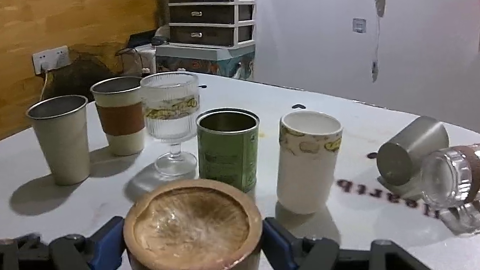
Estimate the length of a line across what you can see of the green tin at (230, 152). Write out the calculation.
Actual span ~ 6.8 cm
Edge pixels: (198, 151), (257, 154)
Apparent span = sqrt((257 - 198)**2 + (154 - 151)**2) = 59 px
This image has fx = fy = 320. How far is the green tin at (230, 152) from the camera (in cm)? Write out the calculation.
Distance from the camera = focal length * actual span / apparent span = 320 * 6.8 / 59 = 36.9 cm
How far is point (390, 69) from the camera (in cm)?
104.8
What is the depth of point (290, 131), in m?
0.290
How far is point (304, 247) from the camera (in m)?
0.094
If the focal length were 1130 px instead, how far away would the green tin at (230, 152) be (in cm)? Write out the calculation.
Distance from the camera = focal length * actual span / apparent span = 1130 * 6.8 / 59 = 130.2 cm
